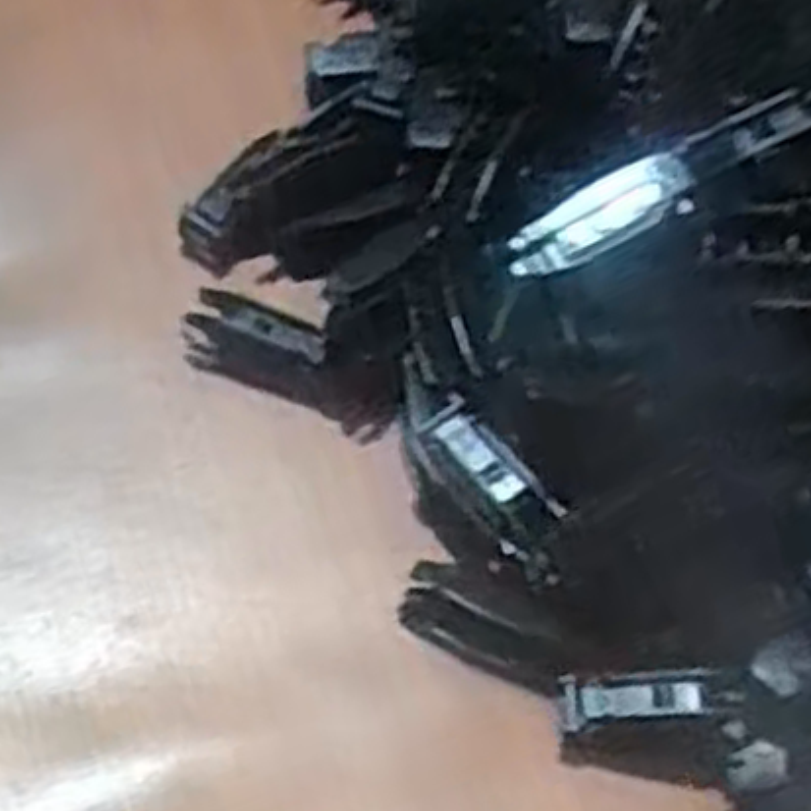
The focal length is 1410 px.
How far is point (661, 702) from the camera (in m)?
0.356
